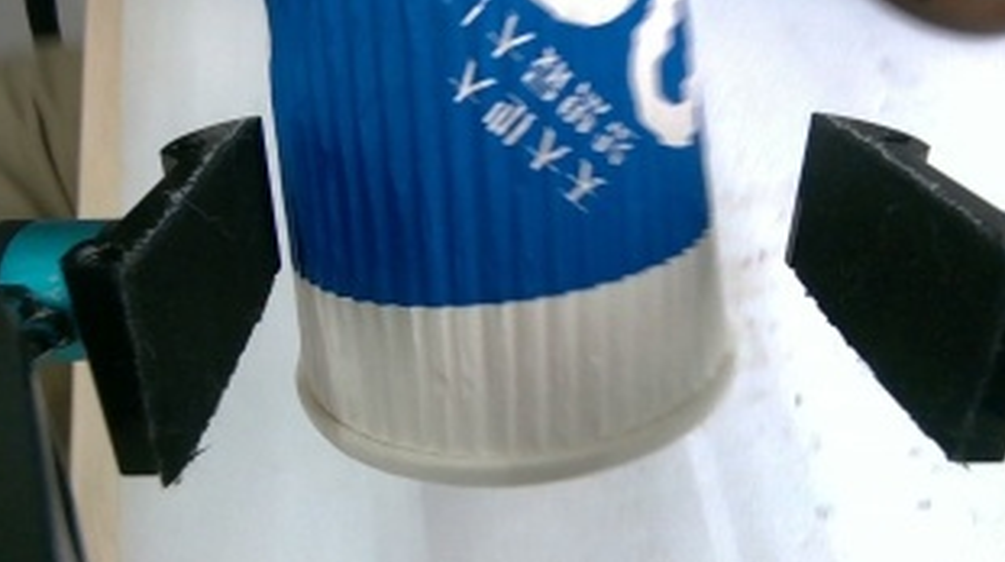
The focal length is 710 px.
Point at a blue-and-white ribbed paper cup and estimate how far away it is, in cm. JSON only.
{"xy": [518, 337], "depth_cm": 8.6}
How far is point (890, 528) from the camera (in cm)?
20.3
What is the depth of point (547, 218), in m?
0.085
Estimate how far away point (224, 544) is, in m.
0.183
